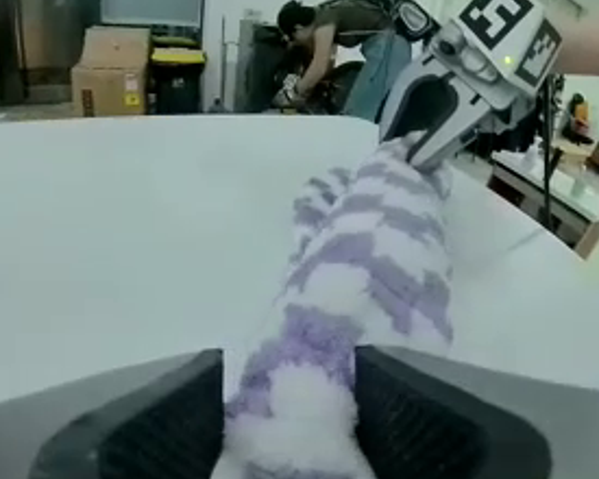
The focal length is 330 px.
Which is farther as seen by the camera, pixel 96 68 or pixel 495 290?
pixel 96 68

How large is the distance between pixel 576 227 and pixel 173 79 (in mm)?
2969

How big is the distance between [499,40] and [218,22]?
3.052 meters

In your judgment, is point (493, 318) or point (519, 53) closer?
point (519, 53)

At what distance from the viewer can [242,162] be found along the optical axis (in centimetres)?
42.7

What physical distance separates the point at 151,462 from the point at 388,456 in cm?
6.9

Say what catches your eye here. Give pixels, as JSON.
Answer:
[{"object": "cloth", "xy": [340, 288]}]

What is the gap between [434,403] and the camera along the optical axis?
3.06 inches

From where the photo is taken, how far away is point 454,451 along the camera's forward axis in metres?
0.070

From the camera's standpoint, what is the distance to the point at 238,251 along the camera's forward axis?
0.282m

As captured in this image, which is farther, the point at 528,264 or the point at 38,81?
the point at 38,81

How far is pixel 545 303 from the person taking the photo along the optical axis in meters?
0.297

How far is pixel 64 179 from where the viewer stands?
32.2 cm

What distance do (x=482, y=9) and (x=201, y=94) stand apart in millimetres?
2857

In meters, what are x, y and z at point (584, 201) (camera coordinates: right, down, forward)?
(1.513, -0.151, 1.437)

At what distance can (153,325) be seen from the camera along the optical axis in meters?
0.208

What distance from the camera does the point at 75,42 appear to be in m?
2.292

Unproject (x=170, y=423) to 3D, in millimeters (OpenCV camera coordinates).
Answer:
(-34, 51, 84)
